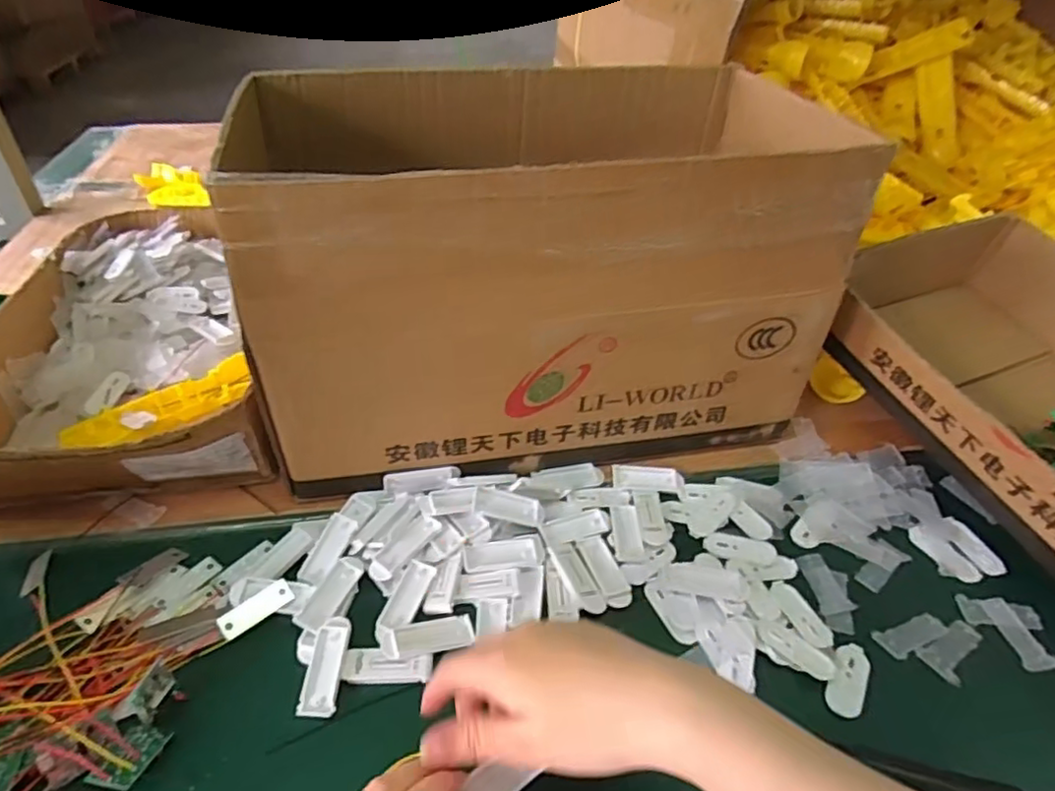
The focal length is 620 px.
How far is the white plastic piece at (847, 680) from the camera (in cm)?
38.6
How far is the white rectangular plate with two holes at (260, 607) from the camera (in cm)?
40.6
